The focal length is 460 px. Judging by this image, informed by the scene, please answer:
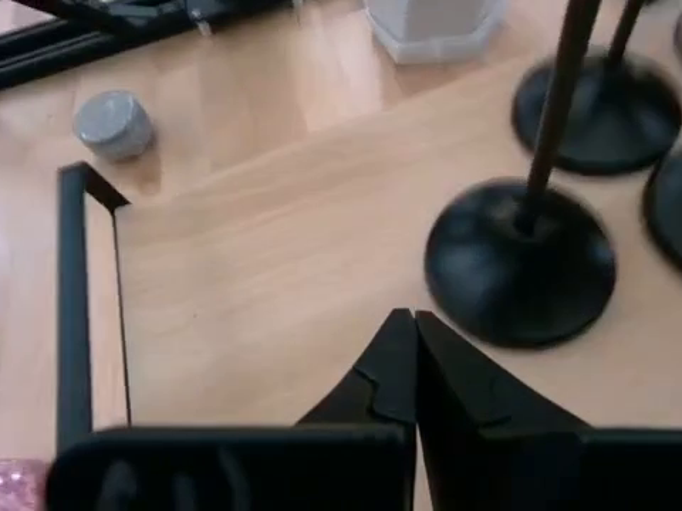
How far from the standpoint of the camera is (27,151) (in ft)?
1.591

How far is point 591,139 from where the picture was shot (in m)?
0.176

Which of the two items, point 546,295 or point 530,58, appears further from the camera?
point 530,58

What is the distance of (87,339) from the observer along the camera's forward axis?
0.158m

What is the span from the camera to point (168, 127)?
18.03 inches

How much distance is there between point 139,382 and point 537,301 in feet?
0.484

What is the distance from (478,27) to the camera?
1.303 feet

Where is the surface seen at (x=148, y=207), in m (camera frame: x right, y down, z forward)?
(-0.089, -0.022, 0.219)

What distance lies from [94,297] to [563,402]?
7.26 inches

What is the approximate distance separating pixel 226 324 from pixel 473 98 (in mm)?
149

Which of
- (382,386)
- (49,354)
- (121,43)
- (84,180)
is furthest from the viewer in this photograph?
(121,43)

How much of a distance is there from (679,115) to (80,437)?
9.51 inches

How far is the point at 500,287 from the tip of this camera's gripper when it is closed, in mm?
60

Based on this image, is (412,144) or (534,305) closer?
(534,305)

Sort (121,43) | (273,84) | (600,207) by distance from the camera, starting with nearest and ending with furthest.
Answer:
(600,207)
(273,84)
(121,43)

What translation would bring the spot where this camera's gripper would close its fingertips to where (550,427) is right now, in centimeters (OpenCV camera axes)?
(0.8, 0.3, -5.3)

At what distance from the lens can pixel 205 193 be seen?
21.6 cm

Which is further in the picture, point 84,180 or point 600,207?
point 84,180

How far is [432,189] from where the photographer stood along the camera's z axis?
192 mm

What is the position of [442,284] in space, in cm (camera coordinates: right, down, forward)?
(3.7, 1.1, 16.4)

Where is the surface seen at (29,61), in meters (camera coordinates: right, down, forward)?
(-0.341, -0.213, 0.526)

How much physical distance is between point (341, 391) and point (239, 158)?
379 mm

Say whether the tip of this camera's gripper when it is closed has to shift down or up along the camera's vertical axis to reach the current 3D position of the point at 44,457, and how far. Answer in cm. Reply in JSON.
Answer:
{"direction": "down", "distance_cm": 12.1}

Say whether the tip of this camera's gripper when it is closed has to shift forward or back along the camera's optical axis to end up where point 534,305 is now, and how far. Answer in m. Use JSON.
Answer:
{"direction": "forward", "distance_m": 0.042}

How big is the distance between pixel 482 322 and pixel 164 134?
0.397 metres

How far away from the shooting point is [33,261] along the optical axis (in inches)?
16.33

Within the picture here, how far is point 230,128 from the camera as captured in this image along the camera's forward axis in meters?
0.439
